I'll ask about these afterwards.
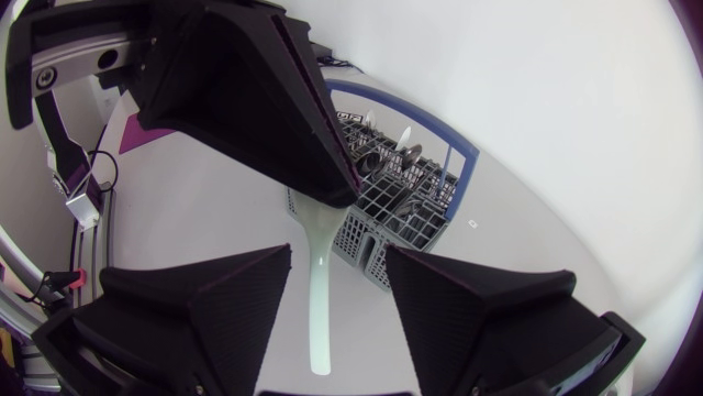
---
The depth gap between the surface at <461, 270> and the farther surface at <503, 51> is 40.0cm.
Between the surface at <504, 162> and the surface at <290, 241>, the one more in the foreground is the surface at <290, 241>.
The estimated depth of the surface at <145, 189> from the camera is 39.7cm.
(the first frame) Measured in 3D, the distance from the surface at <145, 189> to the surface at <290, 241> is 33.5cm.
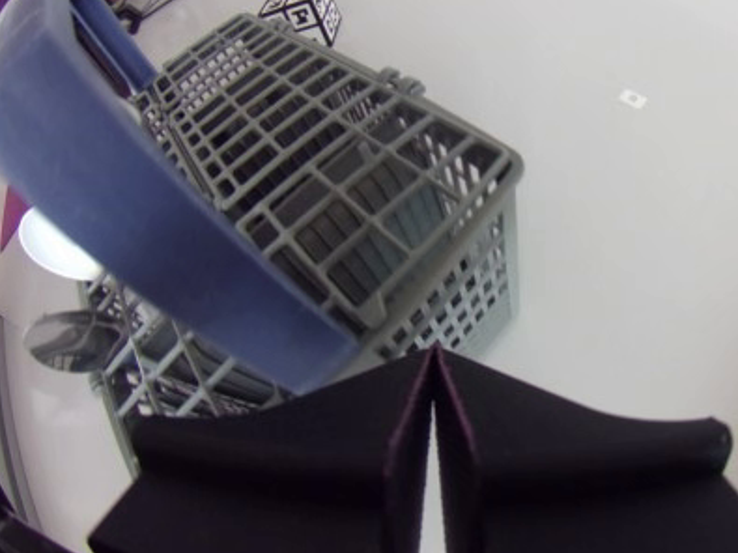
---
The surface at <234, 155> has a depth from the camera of 14.9cm.
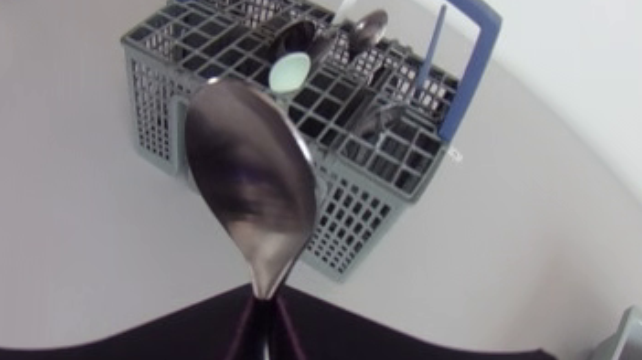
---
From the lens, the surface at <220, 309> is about 8.1cm away.
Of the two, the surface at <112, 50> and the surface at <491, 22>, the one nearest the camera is the surface at <491, 22>.
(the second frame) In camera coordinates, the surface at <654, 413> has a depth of 16.1cm.
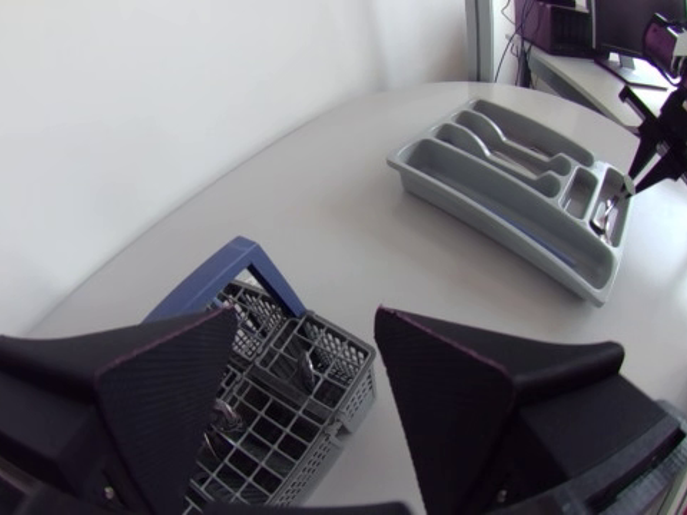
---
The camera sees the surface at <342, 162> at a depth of 56.2cm.
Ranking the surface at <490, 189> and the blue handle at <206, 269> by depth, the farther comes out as the surface at <490, 189>.
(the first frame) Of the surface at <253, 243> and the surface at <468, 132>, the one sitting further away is the surface at <468, 132>.
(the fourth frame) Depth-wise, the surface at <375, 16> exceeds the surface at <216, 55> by 19.5cm.
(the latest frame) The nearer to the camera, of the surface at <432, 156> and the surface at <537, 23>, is the surface at <432, 156>.
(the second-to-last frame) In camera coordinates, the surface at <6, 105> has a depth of 32.6cm.
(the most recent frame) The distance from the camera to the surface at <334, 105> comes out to 73.0cm.
